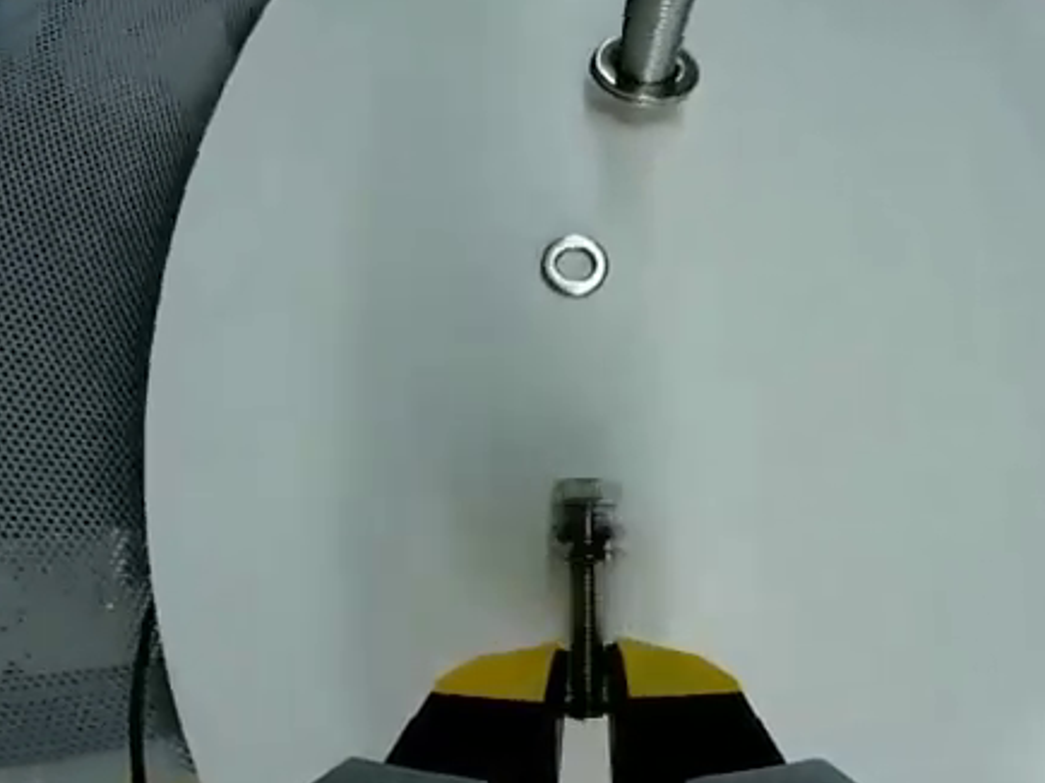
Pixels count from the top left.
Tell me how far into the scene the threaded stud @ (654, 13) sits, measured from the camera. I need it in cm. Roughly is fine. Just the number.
11
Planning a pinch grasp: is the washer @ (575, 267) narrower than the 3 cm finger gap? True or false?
True.
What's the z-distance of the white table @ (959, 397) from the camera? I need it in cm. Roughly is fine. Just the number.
14
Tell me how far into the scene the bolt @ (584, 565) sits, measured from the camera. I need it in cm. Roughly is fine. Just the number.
13
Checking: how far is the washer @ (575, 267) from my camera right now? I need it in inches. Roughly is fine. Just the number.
6
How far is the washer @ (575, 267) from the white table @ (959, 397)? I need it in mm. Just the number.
142
